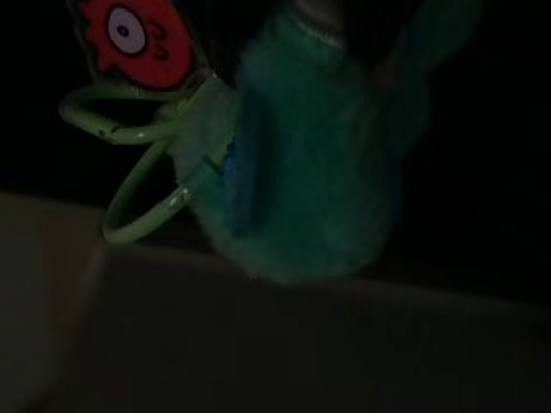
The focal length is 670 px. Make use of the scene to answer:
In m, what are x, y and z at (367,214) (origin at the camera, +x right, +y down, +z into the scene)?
(0.013, 0.001, 0.095)

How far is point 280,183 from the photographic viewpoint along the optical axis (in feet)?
0.30

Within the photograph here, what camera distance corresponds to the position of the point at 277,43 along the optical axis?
0.08 metres

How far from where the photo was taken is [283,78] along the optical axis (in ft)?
0.27

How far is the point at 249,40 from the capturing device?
3.21 inches

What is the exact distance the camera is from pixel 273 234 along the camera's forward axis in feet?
0.32

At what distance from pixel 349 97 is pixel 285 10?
0.045ft

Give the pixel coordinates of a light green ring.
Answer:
(142,162)

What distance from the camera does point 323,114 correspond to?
85 millimetres

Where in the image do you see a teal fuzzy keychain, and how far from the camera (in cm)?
(328, 162), 8.9 cm

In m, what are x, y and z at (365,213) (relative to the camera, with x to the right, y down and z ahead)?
(0.013, 0.001, 0.095)

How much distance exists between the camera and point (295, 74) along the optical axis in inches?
3.25

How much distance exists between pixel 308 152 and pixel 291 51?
0.047ft

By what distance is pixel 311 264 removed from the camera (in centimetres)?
10.0
